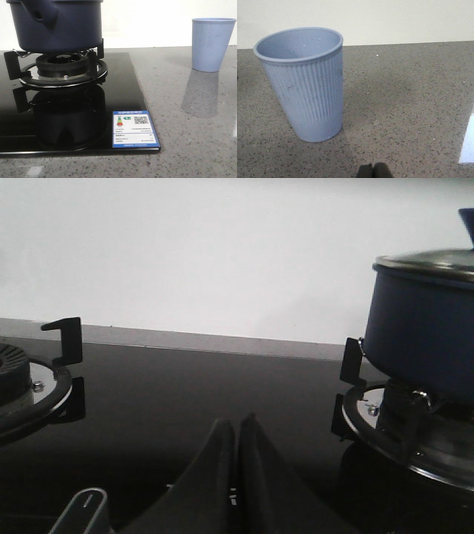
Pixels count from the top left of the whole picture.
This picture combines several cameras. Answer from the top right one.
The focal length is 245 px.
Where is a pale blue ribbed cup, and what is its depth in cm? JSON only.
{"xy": [306, 82], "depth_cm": 21.9}
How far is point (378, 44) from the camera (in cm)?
49.6
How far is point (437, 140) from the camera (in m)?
0.275
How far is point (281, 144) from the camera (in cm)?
27.8
